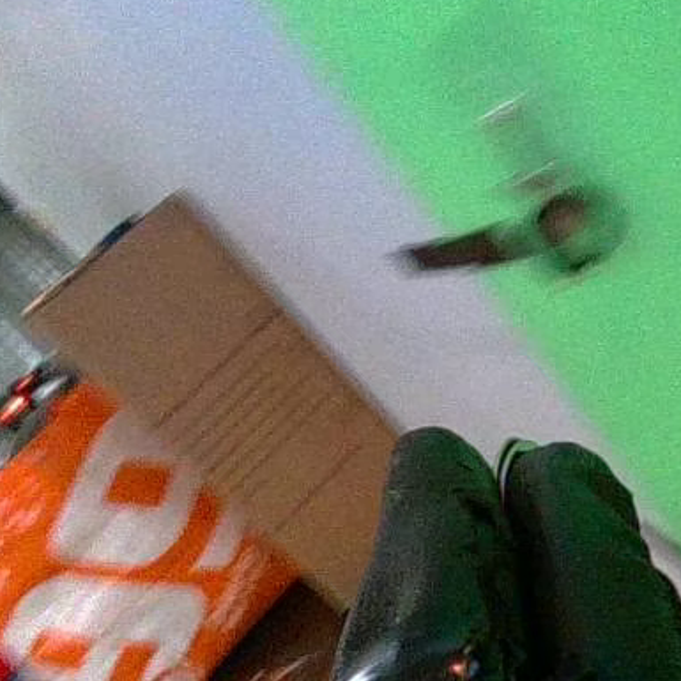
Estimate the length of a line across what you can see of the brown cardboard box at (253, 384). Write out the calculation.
Physical size: about 15.3 cm
Opposite edges: (188, 457), (301, 333)
Size in the image = sqrt((301 - 188)^2 + (457 - 333)^2) = 168 px
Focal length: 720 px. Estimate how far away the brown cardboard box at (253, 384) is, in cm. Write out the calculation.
Depth = focal length * physical size / size in the image = 720 * 15.3 / 168 = 65.6 cm
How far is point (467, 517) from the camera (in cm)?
7.3
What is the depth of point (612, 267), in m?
0.23
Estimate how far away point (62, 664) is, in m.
0.76
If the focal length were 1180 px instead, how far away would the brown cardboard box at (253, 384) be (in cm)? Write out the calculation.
Depth = focal length * physical size / size in the image = 1180 * 15.3 / 168 = 107.5 cm
